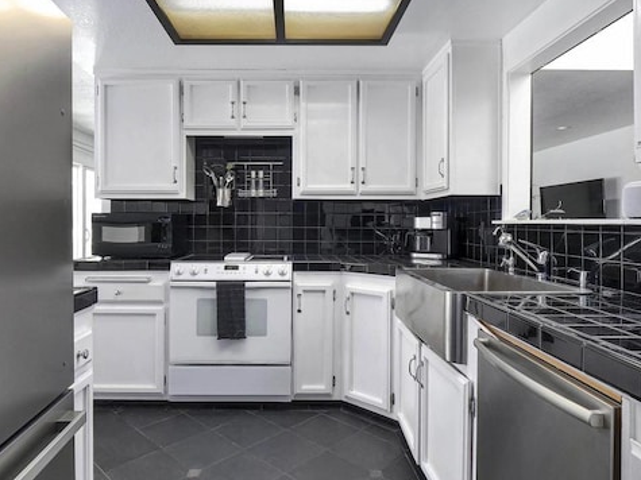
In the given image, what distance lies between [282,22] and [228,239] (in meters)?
1.61

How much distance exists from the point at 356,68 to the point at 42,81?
90.4 inches

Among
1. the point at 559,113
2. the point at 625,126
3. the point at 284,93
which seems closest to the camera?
the point at 625,126

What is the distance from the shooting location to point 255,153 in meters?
3.12

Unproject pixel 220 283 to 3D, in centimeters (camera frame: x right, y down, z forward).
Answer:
(-61, 27, 248)

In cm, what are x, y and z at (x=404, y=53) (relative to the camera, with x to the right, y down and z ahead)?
(49, -112, 255)

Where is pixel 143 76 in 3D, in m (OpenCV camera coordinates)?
(-1.19, -1.09, 2.73)

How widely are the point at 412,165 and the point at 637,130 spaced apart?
1706 millimetres

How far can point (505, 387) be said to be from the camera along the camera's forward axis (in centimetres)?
113

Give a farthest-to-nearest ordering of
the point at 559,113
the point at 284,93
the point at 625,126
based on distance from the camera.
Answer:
the point at 284,93 > the point at 559,113 > the point at 625,126

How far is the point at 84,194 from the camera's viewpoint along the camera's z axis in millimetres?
4877

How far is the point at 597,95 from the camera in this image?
210cm

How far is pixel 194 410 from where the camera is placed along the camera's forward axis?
2485 millimetres

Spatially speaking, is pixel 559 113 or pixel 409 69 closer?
pixel 559 113

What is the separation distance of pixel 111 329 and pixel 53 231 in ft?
6.41

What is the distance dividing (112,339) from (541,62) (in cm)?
282

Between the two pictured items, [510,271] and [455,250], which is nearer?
[510,271]

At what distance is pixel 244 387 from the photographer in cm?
249

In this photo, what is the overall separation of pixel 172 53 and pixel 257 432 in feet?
7.46

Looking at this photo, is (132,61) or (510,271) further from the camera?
(132,61)

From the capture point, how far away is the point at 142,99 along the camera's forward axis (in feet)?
8.97

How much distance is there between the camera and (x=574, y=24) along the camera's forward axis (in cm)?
176

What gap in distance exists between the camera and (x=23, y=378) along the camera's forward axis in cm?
68
